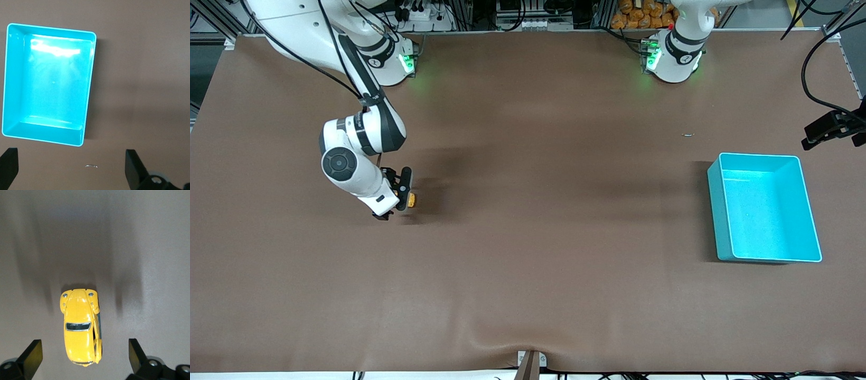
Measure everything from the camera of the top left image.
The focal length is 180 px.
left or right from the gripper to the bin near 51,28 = Left.
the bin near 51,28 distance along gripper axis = 331 millimeters.
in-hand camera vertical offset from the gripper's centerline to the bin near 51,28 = 195 millimeters up.
